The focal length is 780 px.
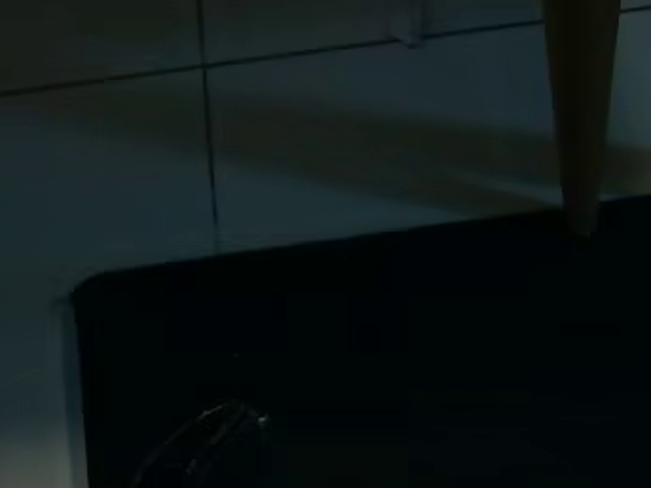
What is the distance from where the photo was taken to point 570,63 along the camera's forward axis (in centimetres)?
46.8

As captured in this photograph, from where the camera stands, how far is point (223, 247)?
0.748 metres

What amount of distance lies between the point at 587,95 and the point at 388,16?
1.162ft

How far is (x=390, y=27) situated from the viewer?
0.800m

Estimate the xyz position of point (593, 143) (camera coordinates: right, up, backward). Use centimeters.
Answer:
(19.1, 7.2, -54.5)

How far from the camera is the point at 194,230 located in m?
0.759

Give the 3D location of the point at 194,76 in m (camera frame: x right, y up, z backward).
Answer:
(-0.129, 0.166, -0.819)

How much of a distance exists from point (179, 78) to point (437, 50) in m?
0.261

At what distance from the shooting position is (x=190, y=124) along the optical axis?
801mm

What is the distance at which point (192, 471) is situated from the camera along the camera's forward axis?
3.40 inches

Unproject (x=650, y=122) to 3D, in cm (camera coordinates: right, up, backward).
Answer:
(31.0, 11.7, -72.8)

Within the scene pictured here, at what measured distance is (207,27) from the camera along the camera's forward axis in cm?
83.5

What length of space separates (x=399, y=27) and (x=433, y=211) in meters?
0.200

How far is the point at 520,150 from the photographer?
73.4 centimetres

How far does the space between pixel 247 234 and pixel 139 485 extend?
0.662 metres

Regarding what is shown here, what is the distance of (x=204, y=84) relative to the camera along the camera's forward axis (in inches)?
32.03

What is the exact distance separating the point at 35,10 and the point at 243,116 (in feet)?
0.886

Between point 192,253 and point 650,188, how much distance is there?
433mm
